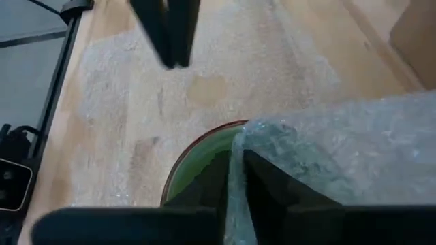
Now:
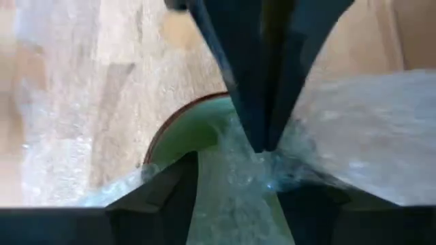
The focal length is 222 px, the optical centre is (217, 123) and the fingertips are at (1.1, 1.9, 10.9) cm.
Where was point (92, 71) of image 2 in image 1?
[122, 150]
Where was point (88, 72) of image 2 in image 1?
[119, 152]
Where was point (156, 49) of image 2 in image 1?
[184, 111]
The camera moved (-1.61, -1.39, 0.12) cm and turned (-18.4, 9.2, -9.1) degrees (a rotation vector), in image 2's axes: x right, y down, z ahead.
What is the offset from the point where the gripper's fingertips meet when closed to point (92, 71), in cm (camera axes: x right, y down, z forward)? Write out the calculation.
Match in image 1: (122, 150)
Lens distortion: small
Without the rotation = (122, 150) rotated by (18.4, -9.2, 9.1) degrees = (76, 57)
Disparity in x = 76 − 92 = -16 px
Pixels from centre = 76 − 217 = -141 px
Depth = (focal length × move right − pixels from centre × move ahead) / disparity = (222 × (-1.61) − (-141) × 0.12) / (-16) = (-357.42 − (-16.92)) / (-16) = -340.5 / (-16) = 21.3 cm
Right of the camera = (x − centre x) × depth / focal length = (92 − 217) × 21.3 / 222 = -12.0 cm
Down from the camera = (y − centre y) × depth / focal length = (71 − 123) × 21.3 / 222 = -5.0 cm
From the fingertips = (right, down, depth) − fingertips = (-12.0, -5.0, 21.3) − (1.1, 1.9, 10.9) = (-13.1, -6.9, 10.4) cm
Is that point where the fingertips would close? no
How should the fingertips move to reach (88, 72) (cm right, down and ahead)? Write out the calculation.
Match in image 1: (119, 152)
Lens distortion: small
Without the rotation = (119, 152) rotated by (18.4, -9.2, 9.1) degrees = (72, 58)
Disparity in x = 72 − 88 = -16 px
Pixels from centre = 72 − 217 = -145 px
Depth = (focal length × move right − pixels from centre × move ahead) / disparity = (222 × (-1.61) − (-145) × 0.12) / (-16) = (-357.42 − (-17.4)) / (-16) = -340.02 / (-16) = 21.3 cm
Right of the camera = (x − centre x) × depth / focal length = (88 − 217) × 21.3 / 222 = -12.4 cm
Down from the camera = (y − centre y) × depth / focal length = (72 − 123) × 21.3 / 222 = -4.9 cm
From the fingertips = (right, down, depth) − fingertips = (-12.4, -4.9, 21.3) − (1.1, 1.9, 10.9) = (-13.5, -6.8, 10.4) cm
Is that point where the fingertips would close? no
